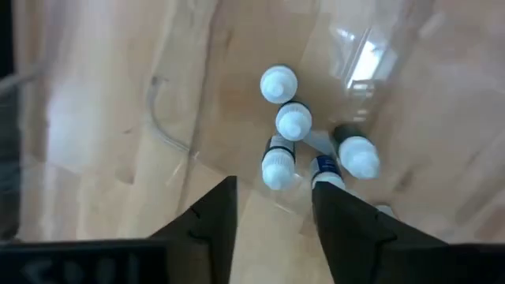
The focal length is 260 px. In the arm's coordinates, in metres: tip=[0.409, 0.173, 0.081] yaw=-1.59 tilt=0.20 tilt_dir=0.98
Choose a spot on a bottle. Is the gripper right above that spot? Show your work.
Bottle: at (278, 162)
Going straight down, the gripper lands at: (281, 171)
Error right in the picture ≈ -0.002 m
Error up in the picture ≈ 0.004 m
Picture right, in the arm's axes = (cos(yaw), sin(yaw)) = (cos(-1.59), sin(-1.59)) = (-0.019, -1.000)
Picture up, in the arm's axes = (-sin(yaw), cos(yaw)) = (1.000, -0.019)
Move = error right · picture right + error up · picture up = -0.002 · (-0.019, -1.000) + 0.004 · (1.000, -0.019) = (0.004, 0.002) m
New position = tip + move = (0.409, 0.173) + (0.004, 0.002) = (0.413, 0.175) m
Distance to move = √(0.004² + 0.002²) = 0.004 m
Lined up (within 0.02 m)? 0.004 < 0.02, so yes
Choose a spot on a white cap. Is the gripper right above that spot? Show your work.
White cap: at (279, 81)
Going straight down, the gripper lands at: (281, 171)
Error right in the picture ≈ -0.002 m
Error up in the picture ≈ 0.045 m
Picture right, in the arm's axes = (cos(yaw), sin(yaw)) = (cos(-1.59), sin(-1.59)) = (-0.019, -1.000)
Picture up, in the arm's axes = (-sin(yaw), cos(yaw)) = (1.000, -0.019)
Move = error right · picture right + error up · picture up = -0.002 · (-0.019, -1.000) + 0.045 · (1.000, -0.019) = (0.045, 0.001) m
New position = tip + move = (0.409, 0.173) + (0.045, 0.001) = (0.454, 0.174) m
Distance to move = √(0.045² + 0.001²) = 0.045 m
Lined up (within 0.02 m)? 0.045 ≥ 0.02, so no
